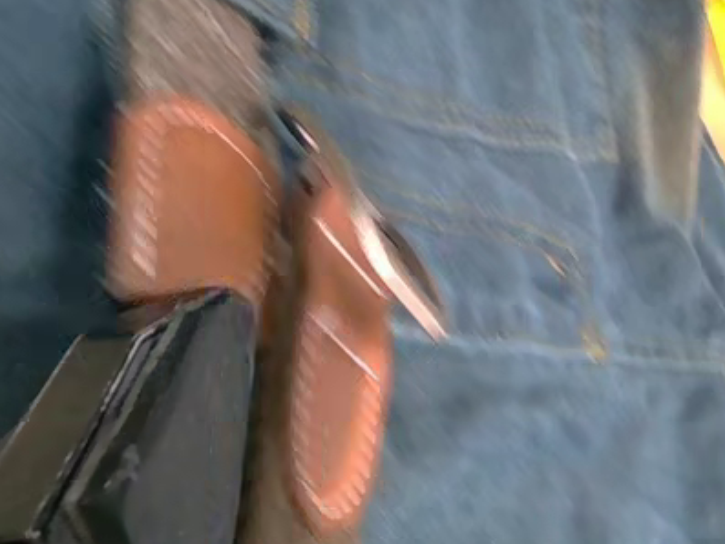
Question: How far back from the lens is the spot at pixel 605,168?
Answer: 12.1 in

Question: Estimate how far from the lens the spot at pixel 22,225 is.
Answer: 4.4 in

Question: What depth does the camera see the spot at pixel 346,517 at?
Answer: 4.6 in

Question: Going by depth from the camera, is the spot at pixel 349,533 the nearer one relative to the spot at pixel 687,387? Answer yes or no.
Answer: yes

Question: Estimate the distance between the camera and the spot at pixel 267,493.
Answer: 4.4 in

